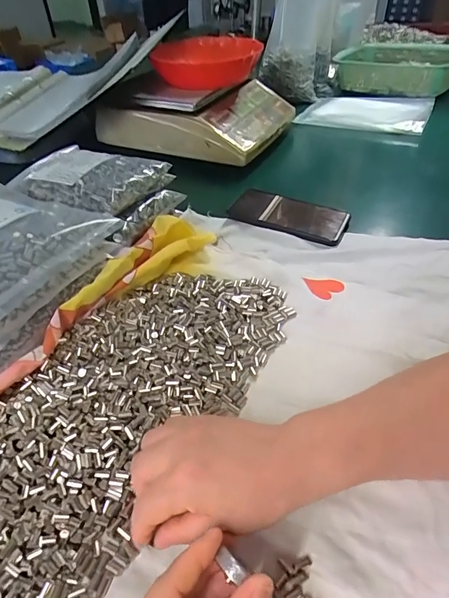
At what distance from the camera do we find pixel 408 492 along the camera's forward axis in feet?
0.930

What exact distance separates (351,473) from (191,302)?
24.4 cm

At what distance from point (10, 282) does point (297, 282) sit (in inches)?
11.63

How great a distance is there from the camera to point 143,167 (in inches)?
19.84

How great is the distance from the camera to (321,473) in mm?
240

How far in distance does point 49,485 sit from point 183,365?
13.9cm

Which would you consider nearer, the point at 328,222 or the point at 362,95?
the point at 328,222

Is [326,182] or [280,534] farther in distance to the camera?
[326,182]

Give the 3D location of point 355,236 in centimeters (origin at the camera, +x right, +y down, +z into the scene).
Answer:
(17.5, -8.4, 52.5)

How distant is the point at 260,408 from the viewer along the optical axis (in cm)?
34.0

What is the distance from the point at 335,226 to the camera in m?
0.536

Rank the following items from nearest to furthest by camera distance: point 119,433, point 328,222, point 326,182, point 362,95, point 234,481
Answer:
1. point 234,481
2. point 119,433
3. point 328,222
4. point 326,182
5. point 362,95

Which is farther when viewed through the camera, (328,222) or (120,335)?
(328,222)

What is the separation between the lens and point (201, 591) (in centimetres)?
22.4

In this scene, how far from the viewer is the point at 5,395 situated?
344 millimetres

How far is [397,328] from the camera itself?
1.300 ft

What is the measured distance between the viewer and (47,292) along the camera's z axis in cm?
38.4

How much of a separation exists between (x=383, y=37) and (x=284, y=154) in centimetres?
74.8

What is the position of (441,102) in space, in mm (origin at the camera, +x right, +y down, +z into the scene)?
(491, -443, 889)

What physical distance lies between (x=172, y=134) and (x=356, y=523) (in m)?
0.650

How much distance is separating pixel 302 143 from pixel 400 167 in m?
0.217

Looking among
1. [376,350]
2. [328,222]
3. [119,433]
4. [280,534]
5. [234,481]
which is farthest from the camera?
[328,222]

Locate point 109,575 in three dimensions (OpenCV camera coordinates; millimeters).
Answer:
(-75, 179, 254)
